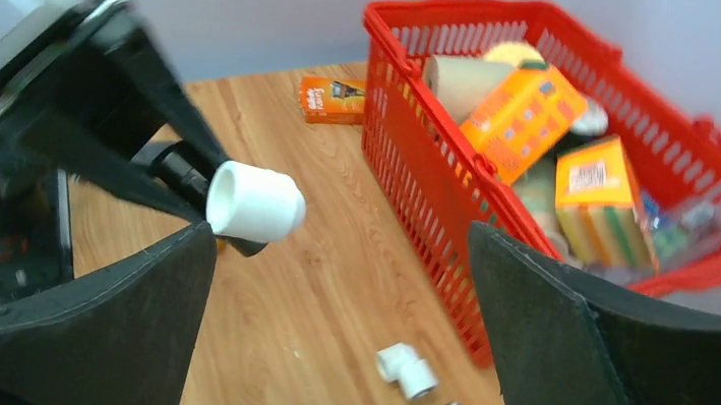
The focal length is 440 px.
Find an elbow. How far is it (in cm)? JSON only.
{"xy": [255, 203], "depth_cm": 19.4}
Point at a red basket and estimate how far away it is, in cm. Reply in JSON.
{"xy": [427, 175], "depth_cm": 50.7}
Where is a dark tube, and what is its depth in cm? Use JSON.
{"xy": [185, 170], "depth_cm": 24.6}
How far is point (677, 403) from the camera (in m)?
0.060
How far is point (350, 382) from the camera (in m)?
0.474
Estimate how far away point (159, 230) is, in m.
0.561
